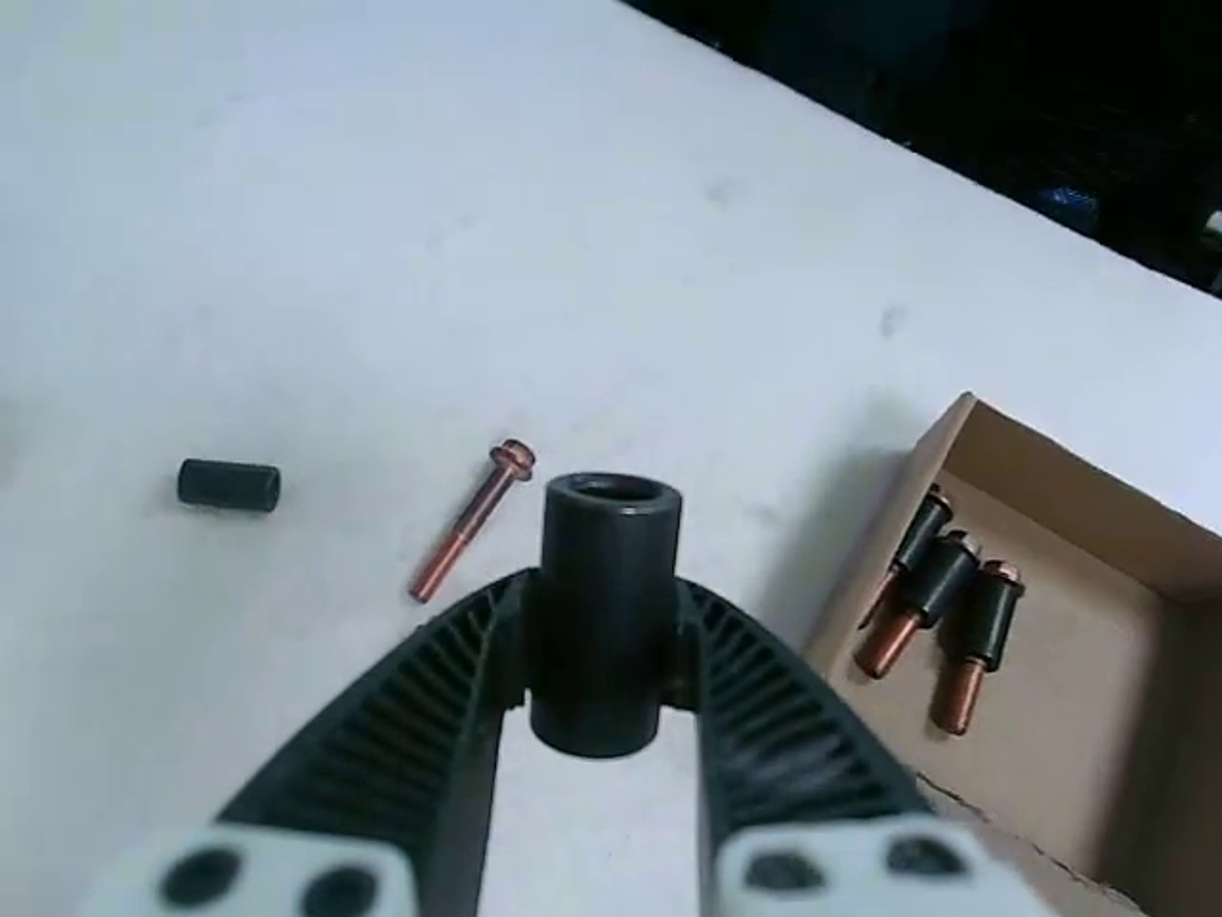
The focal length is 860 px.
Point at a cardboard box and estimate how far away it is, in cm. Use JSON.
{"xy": [1079, 709], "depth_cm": 34.3}
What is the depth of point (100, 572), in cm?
31.9
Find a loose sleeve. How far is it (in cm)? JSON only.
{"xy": [231, 488], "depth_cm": 32.6}
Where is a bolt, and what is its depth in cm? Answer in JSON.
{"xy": [461, 537], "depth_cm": 33.5}
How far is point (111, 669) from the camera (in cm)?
30.4
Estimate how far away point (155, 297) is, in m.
0.375
